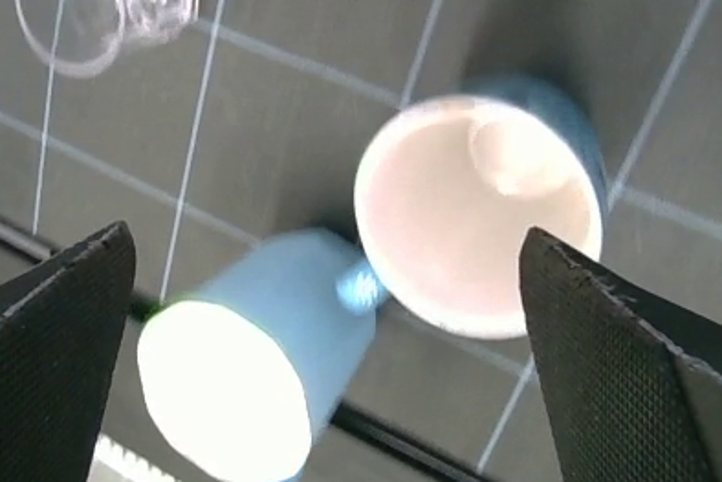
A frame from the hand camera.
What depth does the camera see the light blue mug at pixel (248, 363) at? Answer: Around 28.3 centimetres.
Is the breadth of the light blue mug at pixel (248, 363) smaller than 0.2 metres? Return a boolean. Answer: True
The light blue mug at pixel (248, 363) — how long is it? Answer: Around 12.2 centimetres.
